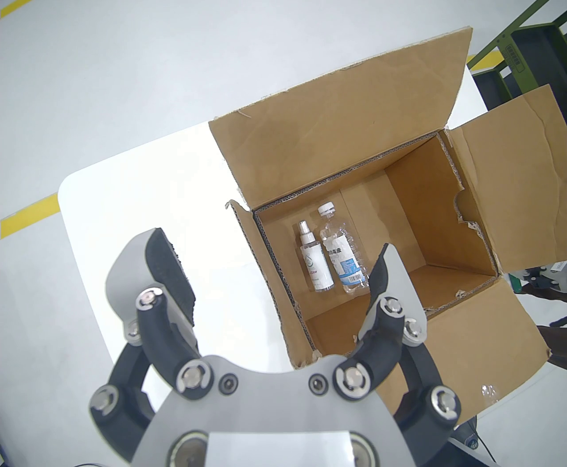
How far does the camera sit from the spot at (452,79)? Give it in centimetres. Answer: Somewhere near 23.2 centimetres.
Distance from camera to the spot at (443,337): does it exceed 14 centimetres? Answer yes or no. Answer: Yes
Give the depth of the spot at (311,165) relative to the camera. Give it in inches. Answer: 10.2 inches.
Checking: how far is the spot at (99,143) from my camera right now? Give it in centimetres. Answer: Maybe 104.9 centimetres.
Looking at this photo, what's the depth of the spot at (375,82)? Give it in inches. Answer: The depth is 8.1 inches.
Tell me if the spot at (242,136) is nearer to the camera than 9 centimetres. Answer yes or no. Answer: No
